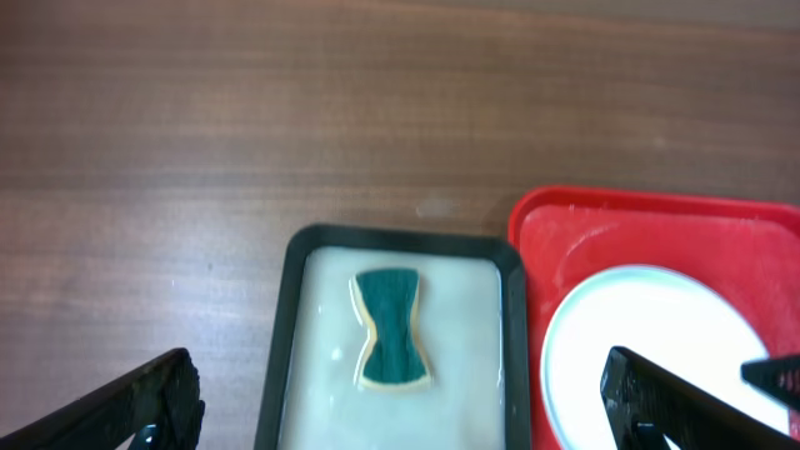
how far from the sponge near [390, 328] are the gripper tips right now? Measured at the fingertips, my distance to the sponge near [390, 328] is 21.7cm.
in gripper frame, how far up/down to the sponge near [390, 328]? For the arm to point straight at the sponge near [390, 328], its up/down shift in the gripper frame is 13.3cm down.
